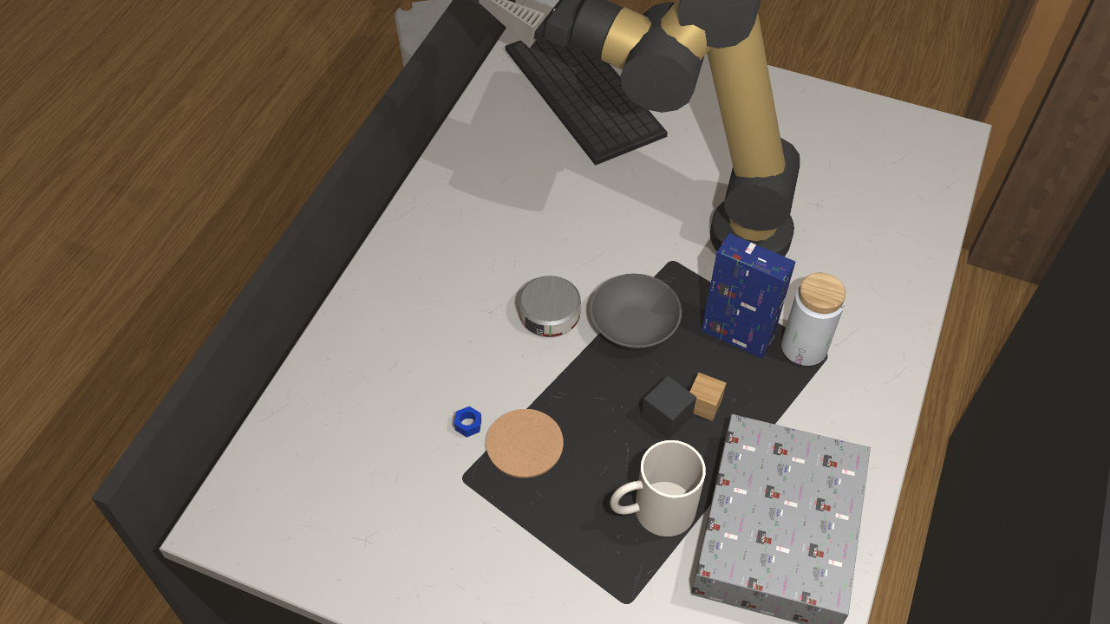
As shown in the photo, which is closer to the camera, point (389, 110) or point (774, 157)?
point (774, 157)

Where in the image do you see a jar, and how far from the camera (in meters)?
(813, 319), 1.401 meters

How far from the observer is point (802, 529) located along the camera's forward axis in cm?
128.4

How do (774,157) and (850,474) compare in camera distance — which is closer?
(850,474)

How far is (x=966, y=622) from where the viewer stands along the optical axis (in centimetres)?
168.1

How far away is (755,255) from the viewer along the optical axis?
1381mm

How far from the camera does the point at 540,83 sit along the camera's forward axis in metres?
1.794

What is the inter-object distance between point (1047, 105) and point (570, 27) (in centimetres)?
140.5

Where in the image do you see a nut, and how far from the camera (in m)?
(465, 415), 1.432 m

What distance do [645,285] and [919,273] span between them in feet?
1.305

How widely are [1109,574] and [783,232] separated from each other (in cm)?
62.7

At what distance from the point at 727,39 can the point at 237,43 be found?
2.266 m

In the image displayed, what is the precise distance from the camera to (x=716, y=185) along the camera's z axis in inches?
66.26

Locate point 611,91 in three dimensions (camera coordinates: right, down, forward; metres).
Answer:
(0.091, -0.354, 1.780)

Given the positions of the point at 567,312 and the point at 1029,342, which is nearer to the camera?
the point at 567,312

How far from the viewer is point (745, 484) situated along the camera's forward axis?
131.8 cm

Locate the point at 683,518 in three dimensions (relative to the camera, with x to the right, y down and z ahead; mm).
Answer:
(152, 244, 1311)

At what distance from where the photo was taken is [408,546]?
1333 mm

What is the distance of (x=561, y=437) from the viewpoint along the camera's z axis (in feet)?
4.653
